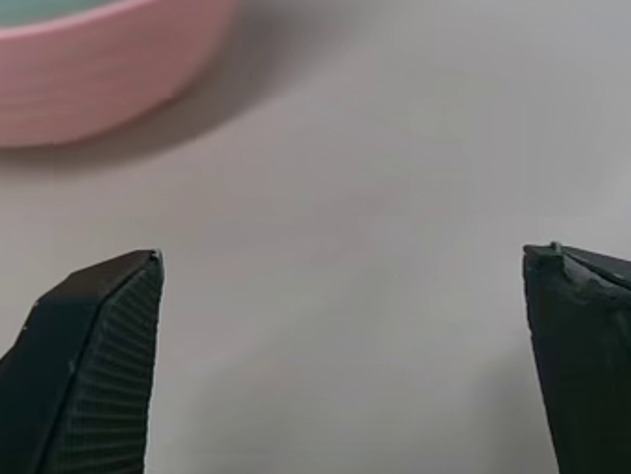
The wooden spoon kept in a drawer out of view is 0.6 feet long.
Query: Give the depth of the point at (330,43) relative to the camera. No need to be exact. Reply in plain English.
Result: Around 0.26 m.
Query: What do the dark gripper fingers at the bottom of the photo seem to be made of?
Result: Black plastic or rubber
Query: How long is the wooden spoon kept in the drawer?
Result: 0.6 feet
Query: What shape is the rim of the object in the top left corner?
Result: Its rim is curved, like part of a circle.
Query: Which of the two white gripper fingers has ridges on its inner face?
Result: The gripper fingers are black or dark, not white, and the left one shows the ridges.
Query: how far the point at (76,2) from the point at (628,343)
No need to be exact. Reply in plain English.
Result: About 0.14 m, straight-line.
